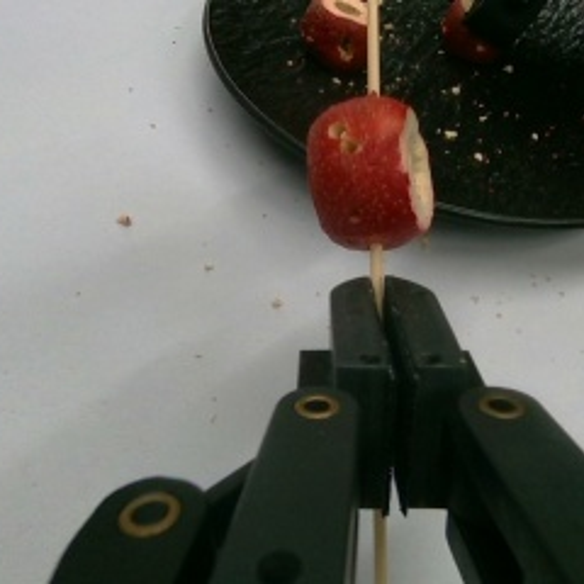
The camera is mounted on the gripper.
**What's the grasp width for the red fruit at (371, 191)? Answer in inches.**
0.8 inches

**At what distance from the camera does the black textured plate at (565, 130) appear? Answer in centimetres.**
21.2 centimetres

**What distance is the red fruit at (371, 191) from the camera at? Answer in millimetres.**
85 millimetres

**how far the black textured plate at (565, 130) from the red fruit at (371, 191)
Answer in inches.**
6.4 inches

